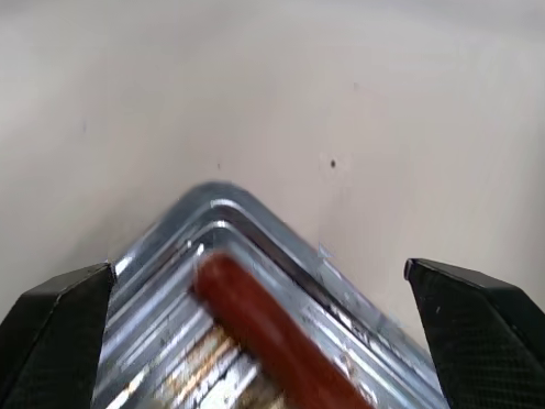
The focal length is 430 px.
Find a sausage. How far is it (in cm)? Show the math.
Location: (249, 313)
Opposite edges: (288, 399), (328, 361)
Span in the image = sqrt((328 - 288)^2 + (399 - 361)^2) = 55 px
Real span ≈ 1.9 cm
Distance from the camera = focal length * real span / span in the image = 430 * 1.9 / 55 = 14.9 cm
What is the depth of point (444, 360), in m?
0.085
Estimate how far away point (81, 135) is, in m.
0.182
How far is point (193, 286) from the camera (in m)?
0.159
